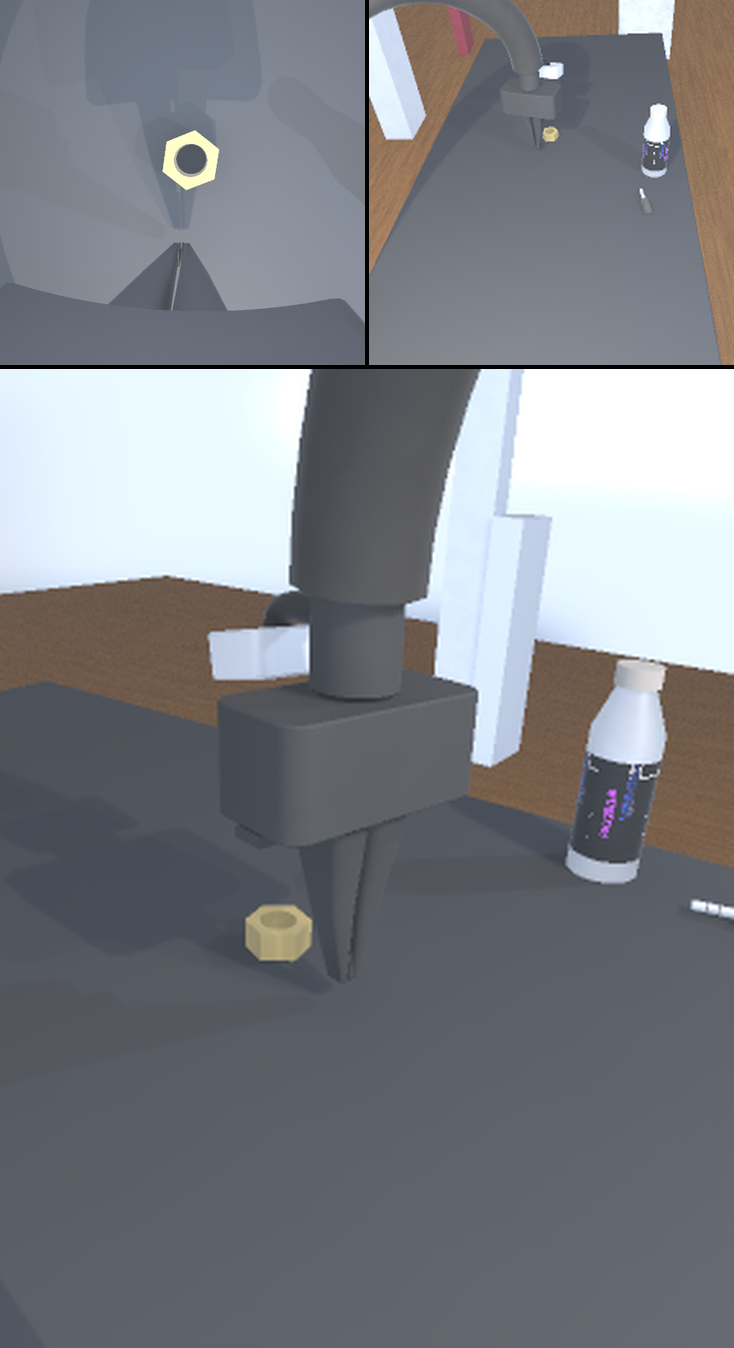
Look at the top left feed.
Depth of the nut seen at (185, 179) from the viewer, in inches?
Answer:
About 5.3 in
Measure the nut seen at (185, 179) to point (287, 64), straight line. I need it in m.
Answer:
About 0.114 m
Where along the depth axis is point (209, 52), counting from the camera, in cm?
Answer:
About 13.6 cm
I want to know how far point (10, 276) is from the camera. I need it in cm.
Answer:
About 18.1 cm
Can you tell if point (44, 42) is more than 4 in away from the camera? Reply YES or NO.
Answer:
YES
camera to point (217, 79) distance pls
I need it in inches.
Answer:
About 5.5 in
